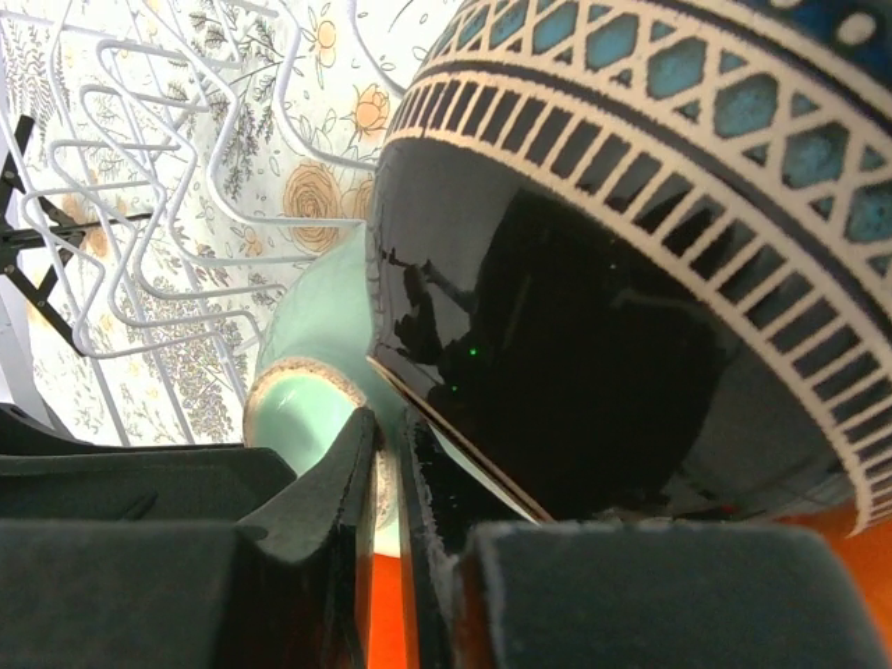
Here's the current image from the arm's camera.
tool tip to the dish rack seen at (133, 80) - 12.0 in
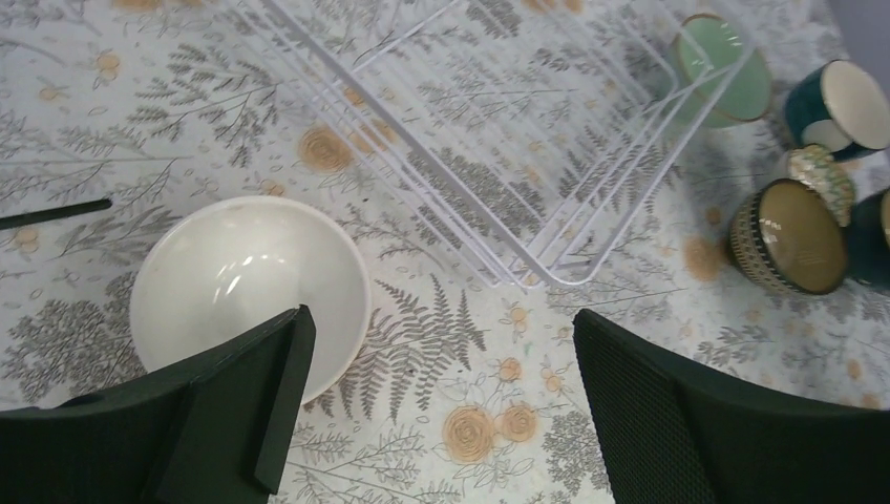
tool tip to the dish rack seen at (502, 102) - 12.4 in
